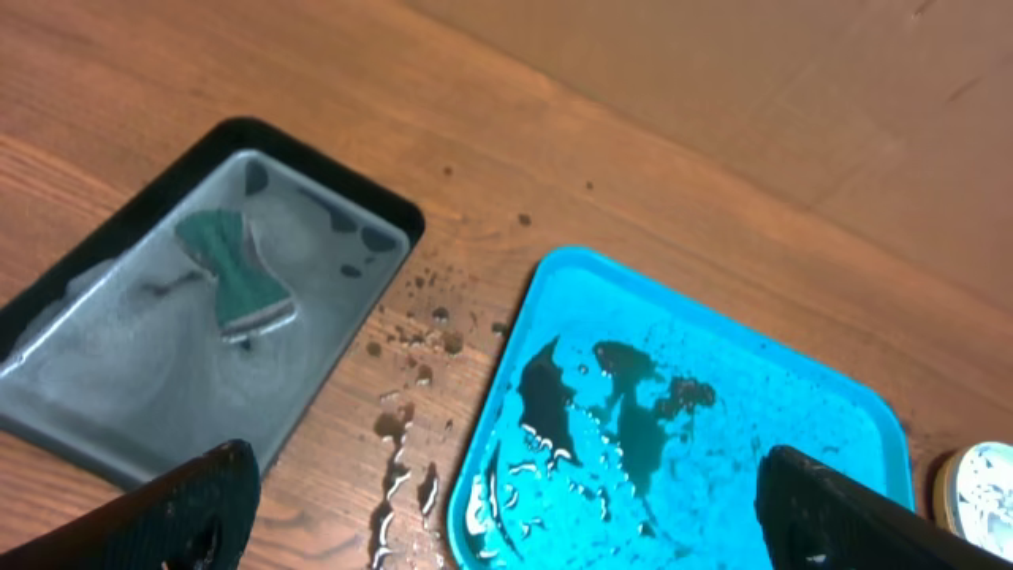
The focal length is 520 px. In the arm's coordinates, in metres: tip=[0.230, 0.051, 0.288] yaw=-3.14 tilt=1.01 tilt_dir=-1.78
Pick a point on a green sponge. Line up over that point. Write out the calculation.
Green sponge: pixel (255, 306)
Going straight down, the gripper lands at: (362, 546)
Error right in the image ≈ -0.098 m
Error up in the image ≈ 0.150 m
Image right, in the arm's axes = (cos(yaw), sin(yaw)) = (cos(-3.14), sin(-3.14)) = (-1.000, -0.002)
Image up, in the arm's axes = (-sin(yaw), cos(yaw)) = (0.002, -1.000)
Move = error right × image right + error up × image up = -0.098 × (-1.000, -0.002) + 0.150 × (0.002, -1.000) = (0.098, -0.150) m
Target = tip + move = (0.230, 0.051) + (0.098, -0.150) = (0.328, -0.099) m
Distance to move = √(0.098² + (-0.150)²) = 0.179 m
Already lined up (within 0.02 m)? 0.179 ≥ 0.02, so no
